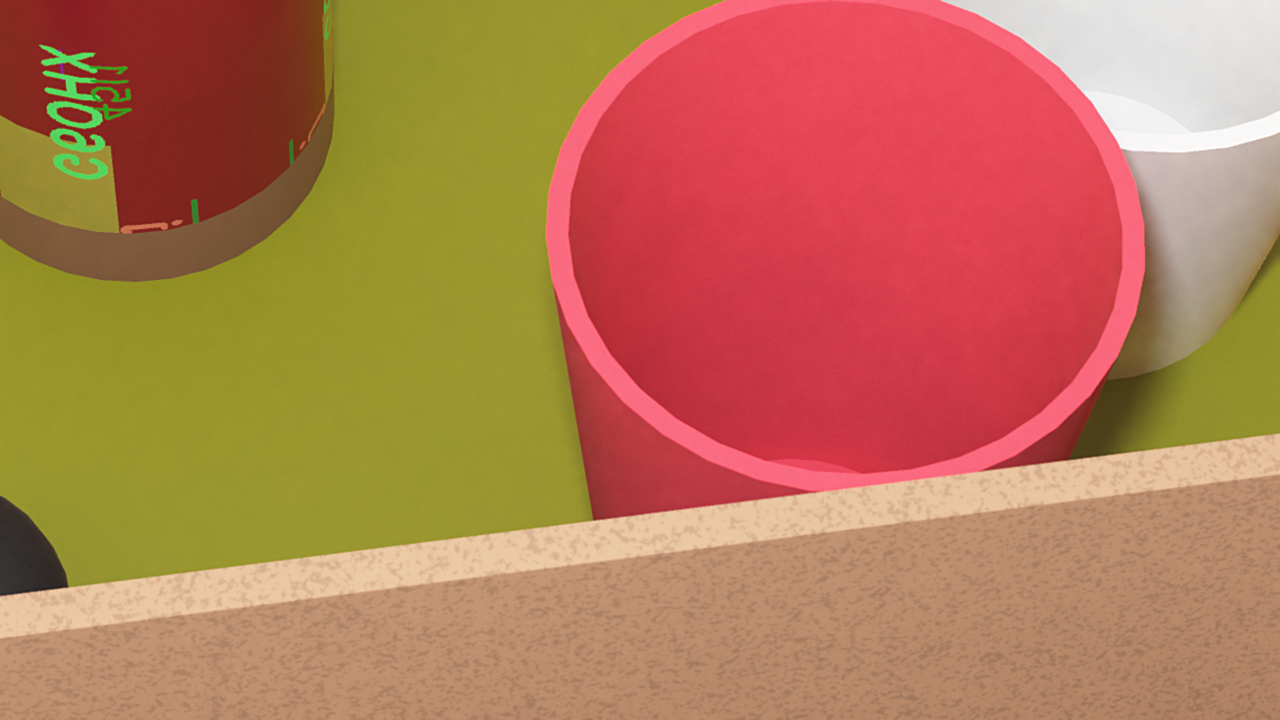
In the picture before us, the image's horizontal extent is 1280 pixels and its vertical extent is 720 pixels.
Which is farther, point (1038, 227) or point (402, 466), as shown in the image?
point (402, 466)

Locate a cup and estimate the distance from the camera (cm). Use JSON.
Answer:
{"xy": [835, 255], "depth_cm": 74.7}

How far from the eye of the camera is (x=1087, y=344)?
0.70 meters

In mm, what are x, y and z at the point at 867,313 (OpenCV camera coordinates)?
(34, -7, 757)

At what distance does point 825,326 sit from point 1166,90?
0.09 metres

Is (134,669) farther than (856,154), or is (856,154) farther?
(856,154)

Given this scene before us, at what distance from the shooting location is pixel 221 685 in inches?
23.74

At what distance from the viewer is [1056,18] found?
812mm

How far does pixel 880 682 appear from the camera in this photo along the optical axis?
0.63 m

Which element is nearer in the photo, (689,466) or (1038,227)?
(689,466)

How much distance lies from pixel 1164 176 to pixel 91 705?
20.4 cm

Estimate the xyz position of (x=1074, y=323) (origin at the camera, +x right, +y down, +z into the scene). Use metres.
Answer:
(0.062, -0.005, 0.709)

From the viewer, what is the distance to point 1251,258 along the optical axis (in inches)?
30.63

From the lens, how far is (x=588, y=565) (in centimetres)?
59.2

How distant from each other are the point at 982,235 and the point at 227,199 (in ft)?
0.43

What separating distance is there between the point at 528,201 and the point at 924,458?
0.09 metres

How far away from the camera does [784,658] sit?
0.62m

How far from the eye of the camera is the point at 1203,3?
0.80 m
